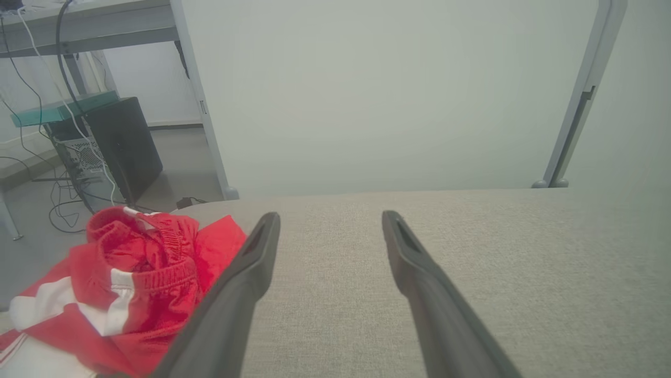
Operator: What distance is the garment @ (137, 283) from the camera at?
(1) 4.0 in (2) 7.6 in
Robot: (2)
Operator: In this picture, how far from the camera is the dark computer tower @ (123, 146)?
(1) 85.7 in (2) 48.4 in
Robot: (2)
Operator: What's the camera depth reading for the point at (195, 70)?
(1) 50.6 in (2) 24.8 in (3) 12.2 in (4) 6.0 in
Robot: (2)
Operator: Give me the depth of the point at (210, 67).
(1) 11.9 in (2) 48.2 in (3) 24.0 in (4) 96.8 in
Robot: (3)
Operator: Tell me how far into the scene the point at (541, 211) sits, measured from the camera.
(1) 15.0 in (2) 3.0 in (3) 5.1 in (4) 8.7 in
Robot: (1)
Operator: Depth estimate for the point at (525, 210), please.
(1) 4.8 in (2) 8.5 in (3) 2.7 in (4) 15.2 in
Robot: (4)
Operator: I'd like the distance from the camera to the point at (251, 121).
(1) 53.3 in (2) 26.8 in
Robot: (2)
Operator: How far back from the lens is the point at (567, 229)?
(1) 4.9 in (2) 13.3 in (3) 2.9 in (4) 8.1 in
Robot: (2)
